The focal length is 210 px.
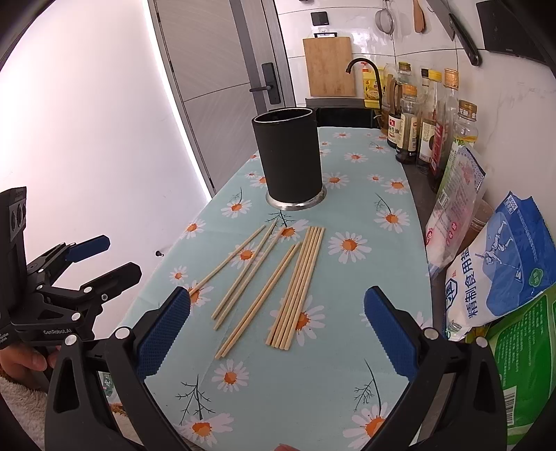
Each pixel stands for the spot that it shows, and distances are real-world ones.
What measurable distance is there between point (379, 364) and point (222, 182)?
1818 millimetres

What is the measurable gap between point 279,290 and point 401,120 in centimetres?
46.4

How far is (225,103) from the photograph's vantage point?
125.9 cm

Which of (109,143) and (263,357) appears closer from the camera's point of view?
(263,357)

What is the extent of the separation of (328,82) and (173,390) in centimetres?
132.2

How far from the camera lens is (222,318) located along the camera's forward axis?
24.7 centimetres

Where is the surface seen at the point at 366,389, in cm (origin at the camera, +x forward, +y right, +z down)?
(15.5, 9.1, 15.9)

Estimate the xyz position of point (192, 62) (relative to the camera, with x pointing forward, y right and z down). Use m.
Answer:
(1.062, -0.585, -1.183)

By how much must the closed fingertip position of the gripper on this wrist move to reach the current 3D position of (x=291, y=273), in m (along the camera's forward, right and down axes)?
(0.154, 0.020, 0.022)

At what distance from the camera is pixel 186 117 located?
1.411m

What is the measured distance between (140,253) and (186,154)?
0.898 metres

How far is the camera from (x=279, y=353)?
0.676 ft

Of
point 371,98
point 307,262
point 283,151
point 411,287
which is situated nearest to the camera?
point 411,287

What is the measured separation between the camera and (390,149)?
20.16 inches

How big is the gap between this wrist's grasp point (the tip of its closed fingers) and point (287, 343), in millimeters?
121

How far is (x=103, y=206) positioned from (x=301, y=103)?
1.381m

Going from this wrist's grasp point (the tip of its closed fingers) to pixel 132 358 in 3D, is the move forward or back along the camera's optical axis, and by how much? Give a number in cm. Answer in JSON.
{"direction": "back", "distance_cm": 7.3}

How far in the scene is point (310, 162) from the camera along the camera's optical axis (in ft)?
1.118

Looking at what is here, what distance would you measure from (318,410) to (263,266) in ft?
0.675

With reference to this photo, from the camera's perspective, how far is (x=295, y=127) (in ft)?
0.954

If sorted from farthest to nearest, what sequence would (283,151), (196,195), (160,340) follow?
(196,195)
(283,151)
(160,340)

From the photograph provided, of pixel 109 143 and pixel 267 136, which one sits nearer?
pixel 267 136

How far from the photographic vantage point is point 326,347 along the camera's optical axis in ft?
0.660

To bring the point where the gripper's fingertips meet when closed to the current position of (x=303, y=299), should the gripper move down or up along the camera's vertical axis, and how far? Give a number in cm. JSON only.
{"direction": "down", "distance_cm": 4.7}

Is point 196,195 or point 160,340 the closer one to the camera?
point 160,340

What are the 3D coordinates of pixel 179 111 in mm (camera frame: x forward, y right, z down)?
(1378, -760, -946)

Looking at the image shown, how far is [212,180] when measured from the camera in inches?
71.54
